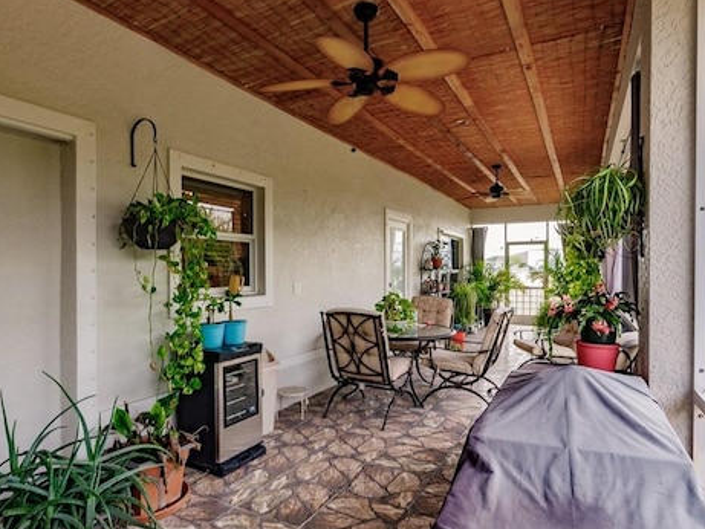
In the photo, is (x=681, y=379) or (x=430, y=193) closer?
(x=681, y=379)

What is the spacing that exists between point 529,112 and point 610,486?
4.02 metres

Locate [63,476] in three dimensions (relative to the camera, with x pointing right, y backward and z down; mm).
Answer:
(-1185, -1700, 870)

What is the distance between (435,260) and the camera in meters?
7.59

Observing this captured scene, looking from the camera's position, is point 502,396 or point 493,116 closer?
point 502,396

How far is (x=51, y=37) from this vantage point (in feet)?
7.91

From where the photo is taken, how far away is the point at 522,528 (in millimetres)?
1006

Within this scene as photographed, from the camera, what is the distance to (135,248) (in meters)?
2.78

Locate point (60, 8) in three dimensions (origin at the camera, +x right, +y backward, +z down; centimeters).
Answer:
(-165, -246, -144)

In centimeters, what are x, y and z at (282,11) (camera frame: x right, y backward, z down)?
(-43, -269, -155)

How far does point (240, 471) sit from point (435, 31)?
3223 mm

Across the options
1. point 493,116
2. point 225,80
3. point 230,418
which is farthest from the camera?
point 493,116

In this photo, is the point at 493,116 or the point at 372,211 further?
the point at 372,211

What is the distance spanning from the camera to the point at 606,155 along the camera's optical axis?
17.0ft

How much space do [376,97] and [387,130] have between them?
0.95 metres

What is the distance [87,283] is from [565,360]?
3.65 meters

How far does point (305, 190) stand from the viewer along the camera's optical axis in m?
4.52

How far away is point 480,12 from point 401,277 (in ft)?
14.9

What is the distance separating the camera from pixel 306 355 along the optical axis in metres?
4.38

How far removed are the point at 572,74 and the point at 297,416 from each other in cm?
377

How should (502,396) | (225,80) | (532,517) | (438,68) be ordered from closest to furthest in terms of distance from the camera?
(532,517), (502,396), (438,68), (225,80)

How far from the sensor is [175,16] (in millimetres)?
2729

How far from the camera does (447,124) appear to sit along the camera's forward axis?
467cm
